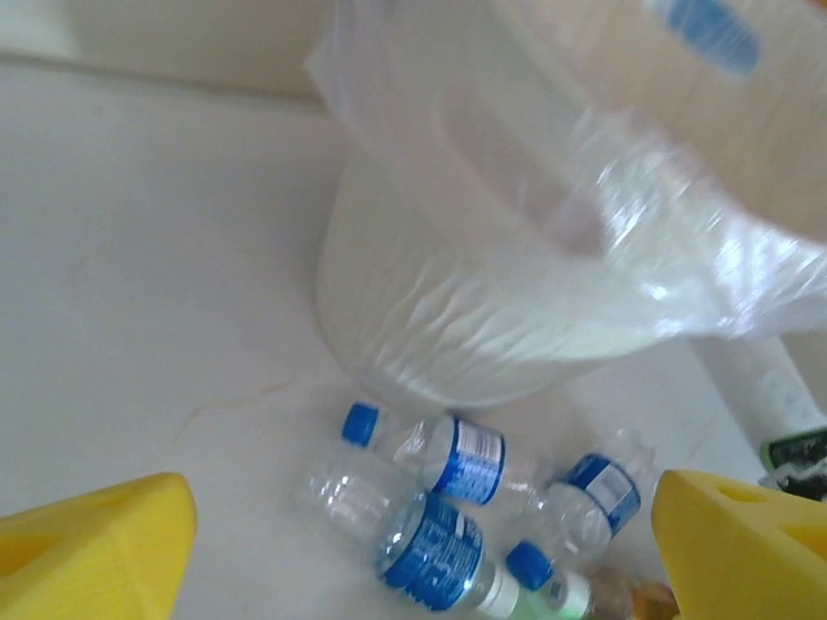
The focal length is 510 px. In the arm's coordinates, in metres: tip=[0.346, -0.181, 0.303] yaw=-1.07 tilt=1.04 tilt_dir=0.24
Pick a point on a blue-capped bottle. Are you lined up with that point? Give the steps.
Blue-capped bottle: pixel (463, 459)
Going straight down, the gripper lands at: (245, 576)
Gap right in the image ~ 0.128 m
Gap up in the image ~ 0.072 m
Image right, in the arm's axes = (cos(yaw), sin(yaw)) = (cos(-1.07), sin(-1.07)) = (0.480, -0.877)
Image up, in the arm's axes = (-sin(yaw), cos(yaw)) = (0.877, 0.480)
Move = gap right * image right + gap up * image up = 0.128 * (0.480, -0.877) + 0.072 * (0.877, 0.480) = (0.125, -0.078) m
New position = tip + move = (0.346, -0.181) + (0.125, -0.078) = (0.471, -0.259) m
Distance to move = sqrt(0.125**2 + (-0.078)**2) = 0.147 m
Lined up (within 0.02 m)? 0.147 >= 0.02, so no
